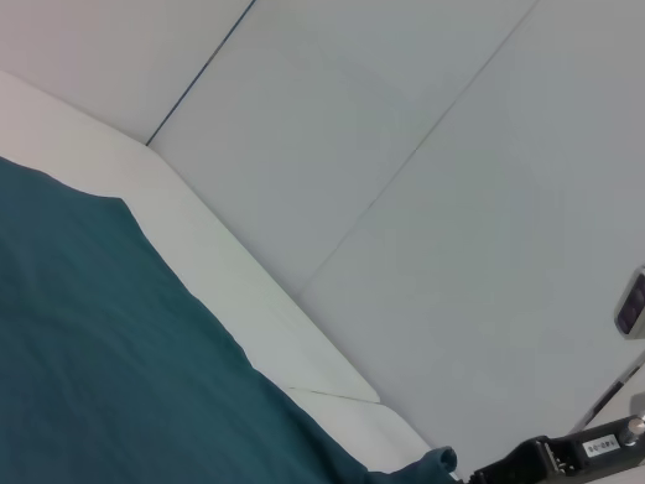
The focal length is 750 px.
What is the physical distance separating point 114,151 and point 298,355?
398 mm

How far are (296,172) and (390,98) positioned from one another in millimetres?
166

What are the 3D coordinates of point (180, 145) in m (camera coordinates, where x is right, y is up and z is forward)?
(-0.218, 0.148, 1.164)

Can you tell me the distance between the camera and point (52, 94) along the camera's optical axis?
1023mm

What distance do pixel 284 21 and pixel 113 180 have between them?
376mm

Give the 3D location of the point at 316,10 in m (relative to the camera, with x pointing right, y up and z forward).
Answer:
(-0.009, 0.329, 1.081)

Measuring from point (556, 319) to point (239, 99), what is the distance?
56.2cm

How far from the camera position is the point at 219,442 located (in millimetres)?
521

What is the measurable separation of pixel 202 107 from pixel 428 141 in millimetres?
381

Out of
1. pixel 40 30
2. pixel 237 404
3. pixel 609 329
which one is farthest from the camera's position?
pixel 40 30

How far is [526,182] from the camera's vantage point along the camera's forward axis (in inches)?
34.77

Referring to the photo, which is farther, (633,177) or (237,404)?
(633,177)

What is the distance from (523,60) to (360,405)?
0.453 meters

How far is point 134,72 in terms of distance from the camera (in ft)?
3.568

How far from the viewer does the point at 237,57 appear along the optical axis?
113.7 cm

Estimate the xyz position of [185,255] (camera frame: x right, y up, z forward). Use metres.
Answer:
(-0.153, -0.015, 0.839)

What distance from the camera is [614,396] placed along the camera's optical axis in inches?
31.35

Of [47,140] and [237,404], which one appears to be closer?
[237,404]

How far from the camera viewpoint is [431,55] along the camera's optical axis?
975 millimetres

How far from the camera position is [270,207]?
3.489ft

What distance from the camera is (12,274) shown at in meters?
0.523

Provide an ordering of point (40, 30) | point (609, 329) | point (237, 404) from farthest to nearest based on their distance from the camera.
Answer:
point (40, 30) > point (609, 329) > point (237, 404)

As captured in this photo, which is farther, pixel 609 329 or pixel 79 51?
pixel 79 51
